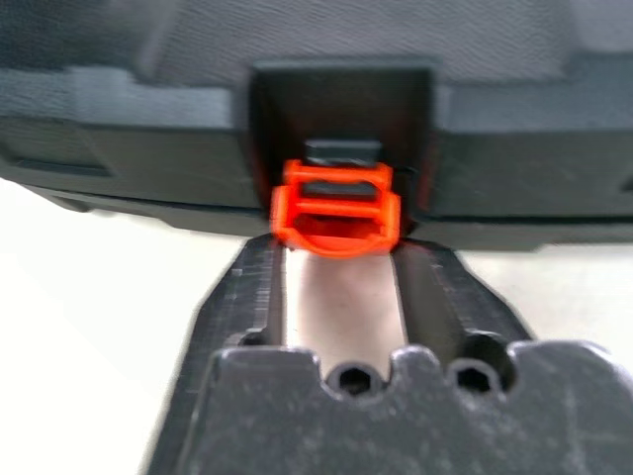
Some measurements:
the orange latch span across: 2.9 cm
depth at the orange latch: 9.5 cm
